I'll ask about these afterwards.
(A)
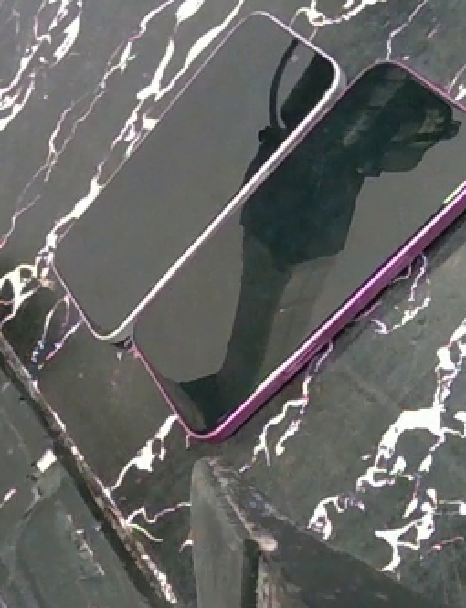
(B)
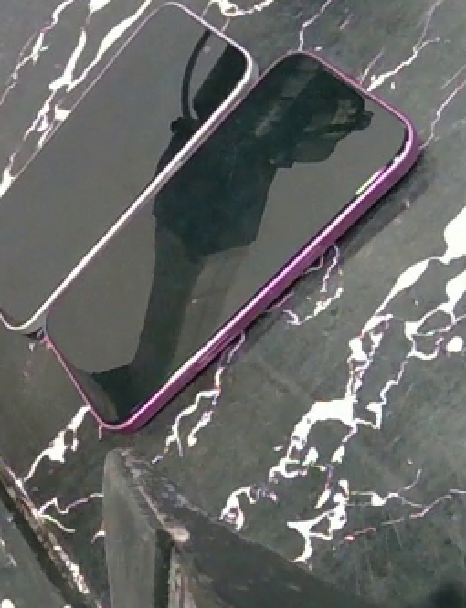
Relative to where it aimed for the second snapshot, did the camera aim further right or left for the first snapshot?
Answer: Left
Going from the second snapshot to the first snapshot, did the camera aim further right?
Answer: No
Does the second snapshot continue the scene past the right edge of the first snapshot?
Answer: Yes
